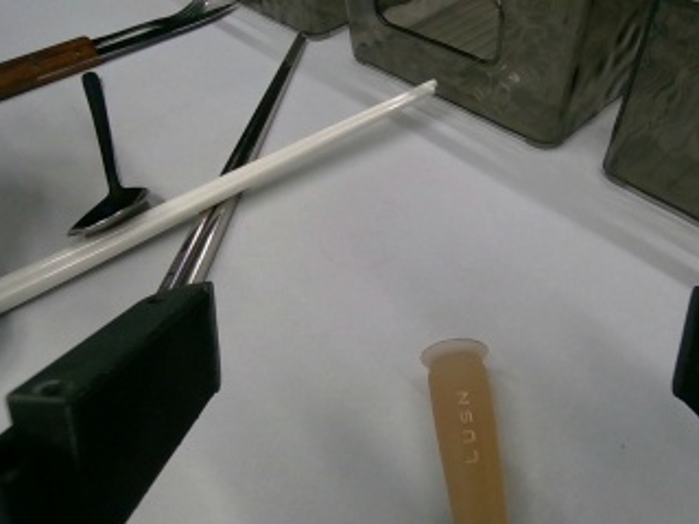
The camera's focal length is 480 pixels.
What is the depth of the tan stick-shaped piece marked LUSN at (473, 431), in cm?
12.8
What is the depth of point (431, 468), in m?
0.14
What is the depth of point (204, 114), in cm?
27.1
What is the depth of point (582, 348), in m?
0.16
